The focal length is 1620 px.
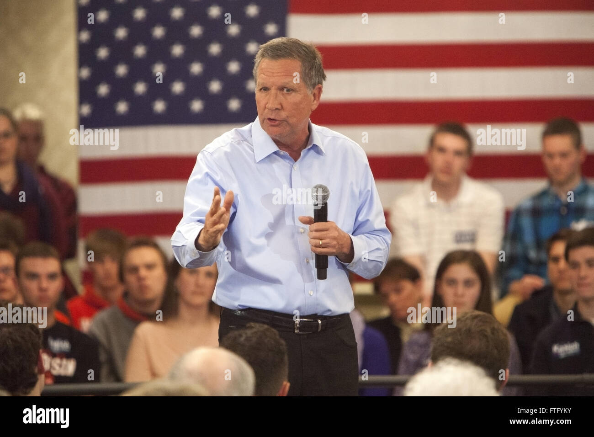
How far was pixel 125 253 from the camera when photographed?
8562mm

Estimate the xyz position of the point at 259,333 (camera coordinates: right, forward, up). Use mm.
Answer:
(-102, 4441, -313)

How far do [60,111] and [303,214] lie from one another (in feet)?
20.9

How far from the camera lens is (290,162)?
519 centimetres

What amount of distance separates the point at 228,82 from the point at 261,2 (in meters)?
0.55

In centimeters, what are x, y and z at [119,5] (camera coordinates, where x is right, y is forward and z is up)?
(-114, 1039, 136)

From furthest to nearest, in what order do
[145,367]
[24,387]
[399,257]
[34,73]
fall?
[34,73] > [399,257] > [145,367] > [24,387]

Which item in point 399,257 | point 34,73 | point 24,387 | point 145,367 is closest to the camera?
point 24,387

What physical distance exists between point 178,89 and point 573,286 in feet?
11.9

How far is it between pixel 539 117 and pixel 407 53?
950 millimetres

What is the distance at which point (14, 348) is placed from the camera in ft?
15.5

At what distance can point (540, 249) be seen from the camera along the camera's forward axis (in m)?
9.35

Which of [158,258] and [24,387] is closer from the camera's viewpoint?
[24,387]

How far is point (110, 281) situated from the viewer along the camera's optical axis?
30.3 ft

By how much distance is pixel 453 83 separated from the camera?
10.5 meters

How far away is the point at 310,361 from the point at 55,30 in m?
6.62

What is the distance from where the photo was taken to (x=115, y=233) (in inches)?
366

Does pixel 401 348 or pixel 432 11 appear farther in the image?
pixel 432 11

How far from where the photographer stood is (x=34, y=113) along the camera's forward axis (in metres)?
10.6

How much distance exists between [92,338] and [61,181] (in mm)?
2893

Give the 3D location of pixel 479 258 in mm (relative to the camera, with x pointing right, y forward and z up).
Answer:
(905, 8031, -195)

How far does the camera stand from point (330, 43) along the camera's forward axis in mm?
10414
